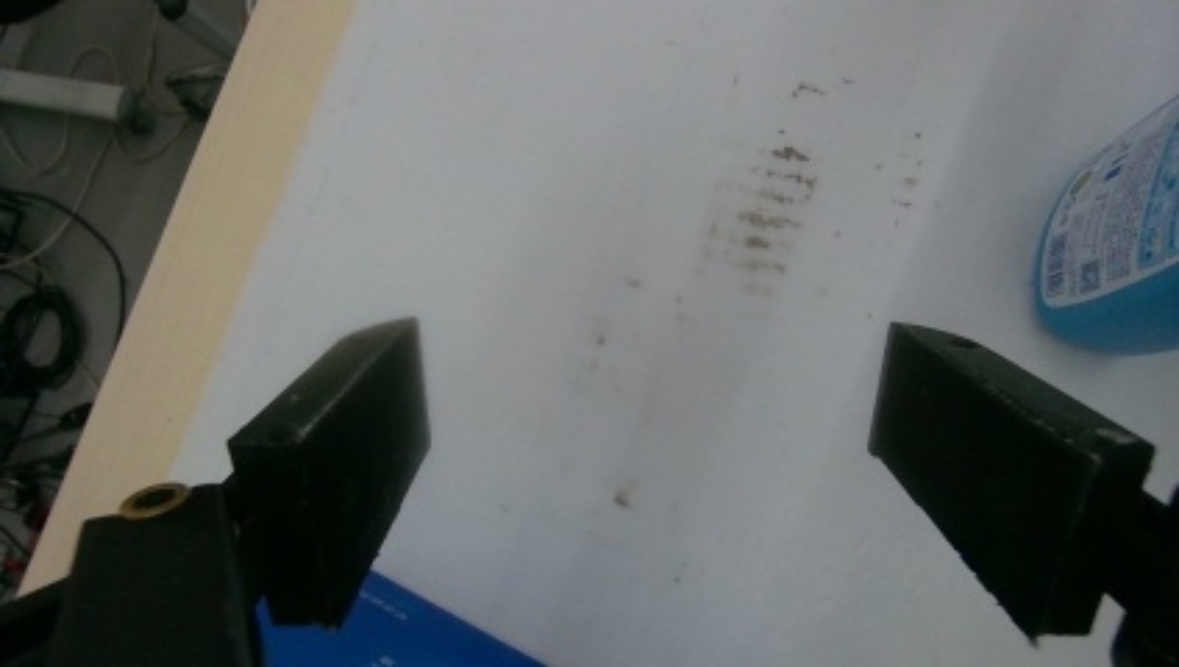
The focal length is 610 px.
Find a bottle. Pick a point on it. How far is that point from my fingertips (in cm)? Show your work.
Where the fingertips would meet: at (641, 374), depth ≈ 11.4 cm
Bottle: at (1113, 234), depth ≈ 20.2 cm
Ahead = object depth - fingertip depth = 20.2 - 11.4 = 8.8 cm
Right of the fingertips ≈ 16.7 cm
Down from the fingertips ≈ -4.1 cm
Total distance = √(ahead² + right² + down²) = √(8.8² + 16.7² + (-4.1)²) = 19.3 cm
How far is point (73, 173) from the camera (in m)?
1.301
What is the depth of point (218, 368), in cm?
34.3
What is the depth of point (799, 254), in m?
0.277
